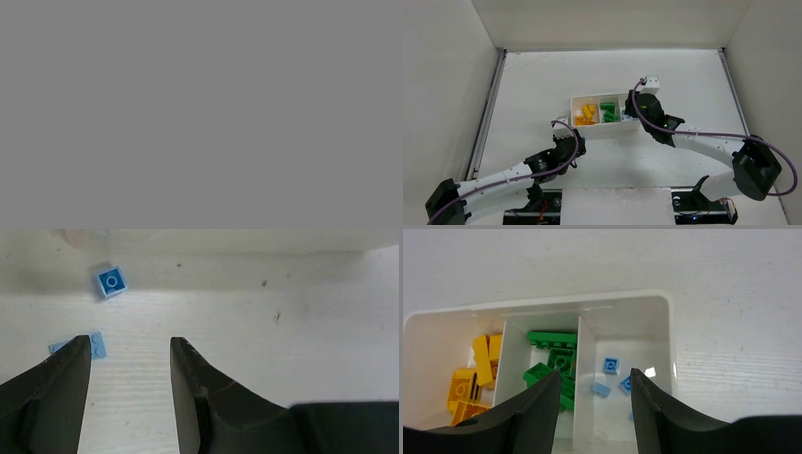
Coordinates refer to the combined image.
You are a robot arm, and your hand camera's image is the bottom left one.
How far ahead of the fingertips is the tray at (157,231), measured along the gripper's pointing direction in cm? Roughly is fine.
Answer: 5
Would you say the tray at (157,231) is left or right of the gripper?
Answer: right
From the tips of the fingers, how far forward along the approach axis is the paler lego at (98,345) in cm? Roughly is fine.
Answer: 4
left or right to line up w/ the paler lego at (98,345)?
Answer: left
